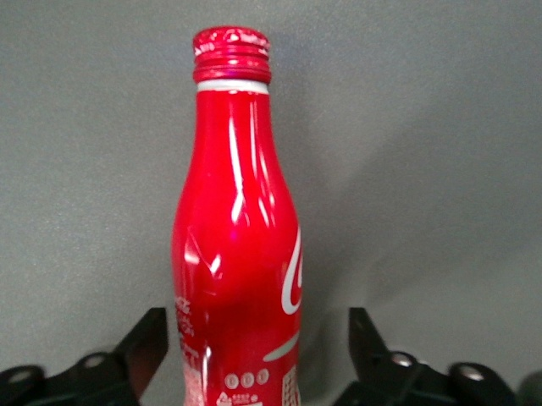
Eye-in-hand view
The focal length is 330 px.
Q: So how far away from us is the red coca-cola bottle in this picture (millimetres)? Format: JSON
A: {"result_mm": 108}
